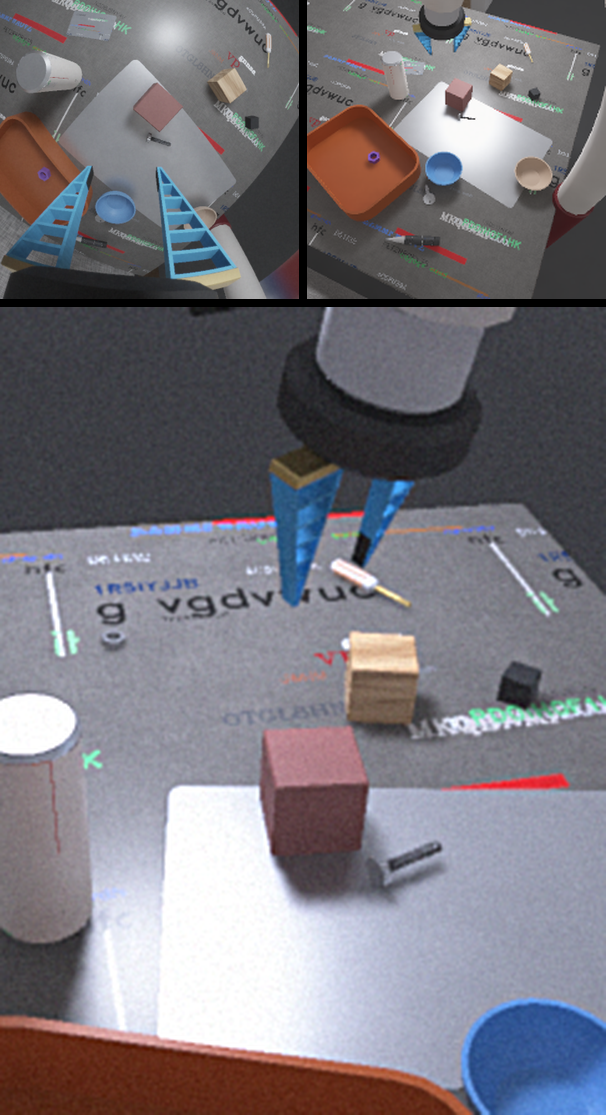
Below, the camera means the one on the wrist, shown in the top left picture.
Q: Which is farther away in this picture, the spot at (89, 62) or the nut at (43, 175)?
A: The nut at (43, 175)
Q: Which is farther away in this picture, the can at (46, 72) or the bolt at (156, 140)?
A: The bolt
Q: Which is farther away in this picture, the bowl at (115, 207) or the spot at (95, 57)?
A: The bowl at (115, 207)
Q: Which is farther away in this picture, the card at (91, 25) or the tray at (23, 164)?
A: The tray
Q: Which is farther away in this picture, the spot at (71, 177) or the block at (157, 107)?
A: The spot at (71, 177)
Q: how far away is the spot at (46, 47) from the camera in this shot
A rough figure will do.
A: 25 cm
